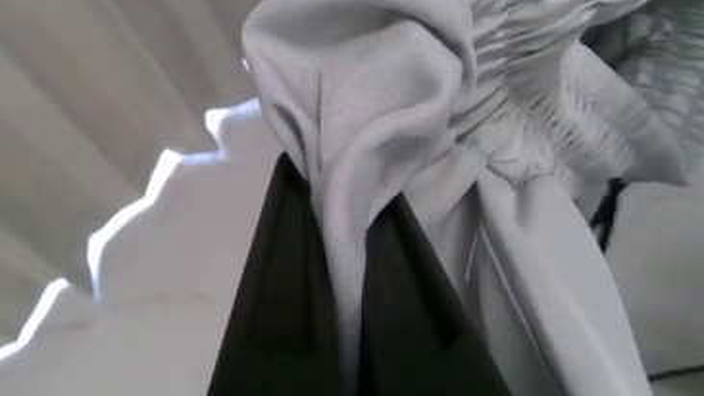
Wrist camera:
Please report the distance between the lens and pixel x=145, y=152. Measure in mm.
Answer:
1388 millimeters
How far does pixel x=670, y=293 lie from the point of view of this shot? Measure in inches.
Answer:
43.0 inches
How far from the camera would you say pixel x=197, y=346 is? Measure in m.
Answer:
1.207 meters
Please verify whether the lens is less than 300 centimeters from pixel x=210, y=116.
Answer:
yes
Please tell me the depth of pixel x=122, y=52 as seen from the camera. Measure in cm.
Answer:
119.6 centimeters
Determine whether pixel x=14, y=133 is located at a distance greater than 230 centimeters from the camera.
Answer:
no
